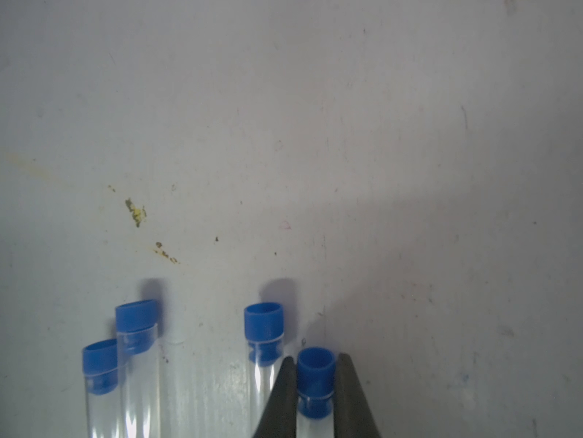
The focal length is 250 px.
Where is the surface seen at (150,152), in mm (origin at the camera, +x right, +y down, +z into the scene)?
(-68, -30, 123)

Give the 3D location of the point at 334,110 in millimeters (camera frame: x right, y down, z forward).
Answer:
(18, -40, 98)

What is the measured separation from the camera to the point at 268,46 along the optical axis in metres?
0.108

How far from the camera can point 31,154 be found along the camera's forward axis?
148 millimetres

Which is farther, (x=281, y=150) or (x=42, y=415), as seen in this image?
(x=42, y=415)

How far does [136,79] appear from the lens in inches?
5.06

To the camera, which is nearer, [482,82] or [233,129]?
[482,82]

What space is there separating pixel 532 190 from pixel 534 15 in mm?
55

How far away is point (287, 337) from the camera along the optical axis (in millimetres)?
98

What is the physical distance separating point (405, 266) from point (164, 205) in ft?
0.358

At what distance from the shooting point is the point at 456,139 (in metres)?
0.085

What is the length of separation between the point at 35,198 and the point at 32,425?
11.6cm

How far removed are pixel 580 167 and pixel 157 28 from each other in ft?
0.593

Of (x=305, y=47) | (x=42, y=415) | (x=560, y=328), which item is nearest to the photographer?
(x=560, y=328)

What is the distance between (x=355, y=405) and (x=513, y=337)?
5.9 centimetres

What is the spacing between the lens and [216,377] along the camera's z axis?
10.6cm

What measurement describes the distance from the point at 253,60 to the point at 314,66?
0.028m

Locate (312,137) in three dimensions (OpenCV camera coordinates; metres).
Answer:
(0.009, -0.031, 0.100)

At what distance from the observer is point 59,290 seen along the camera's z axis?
13.6 centimetres

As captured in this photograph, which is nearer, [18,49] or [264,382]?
[264,382]

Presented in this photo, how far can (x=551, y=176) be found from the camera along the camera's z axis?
77mm

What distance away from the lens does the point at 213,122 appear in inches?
4.49

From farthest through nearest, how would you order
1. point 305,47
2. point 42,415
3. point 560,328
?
point 42,415 > point 305,47 > point 560,328
